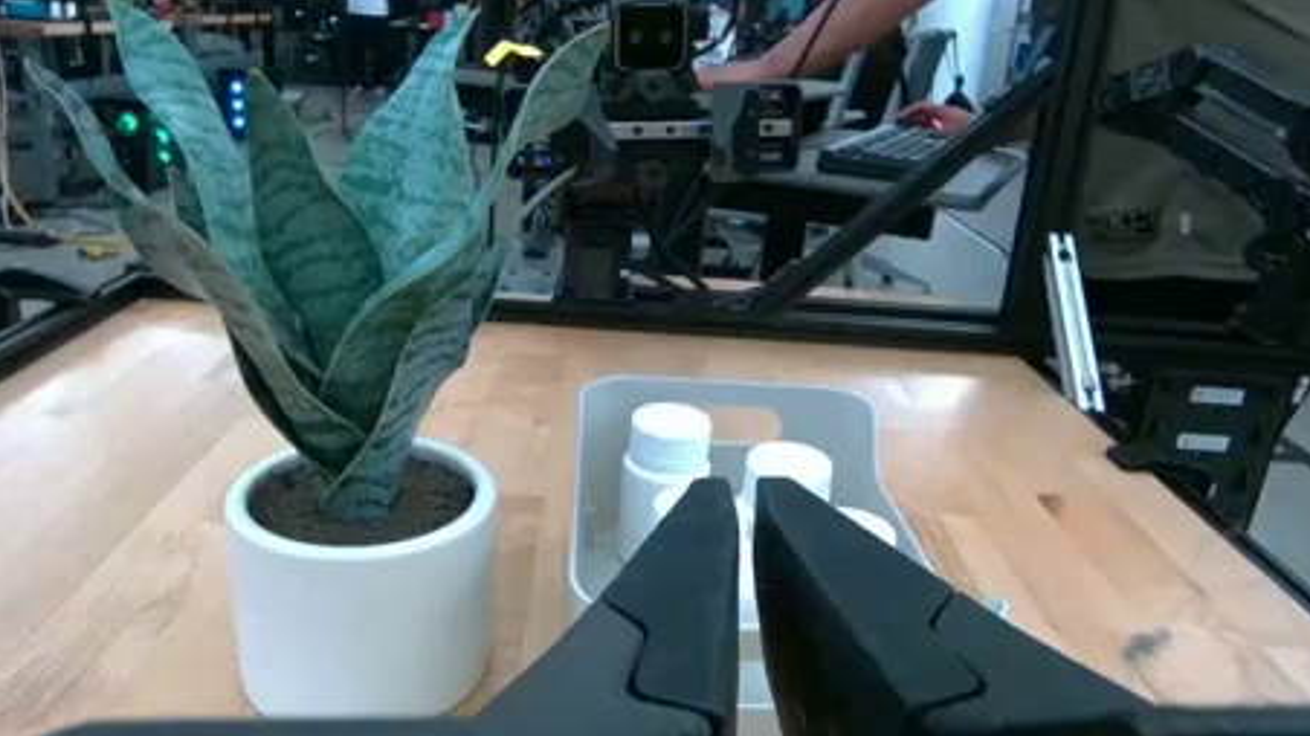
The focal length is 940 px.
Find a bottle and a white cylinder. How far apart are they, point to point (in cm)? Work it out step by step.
Bottle: pixel (673, 430), depth ≈ 41.4 cm
White cylinder: pixel (363, 618), depth ≈ 31.0 cm
Gap in the image plane ≈ 11.8 cm
Depth gap = 41.4 − 31.0 = 10.4 cm
Distance = √(gap in the image plane² + depth gap²) = √(11.8² + 10.4²) = 15.7 cm
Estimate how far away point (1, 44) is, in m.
3.550
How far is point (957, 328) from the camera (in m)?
0.797
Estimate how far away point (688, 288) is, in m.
0.824
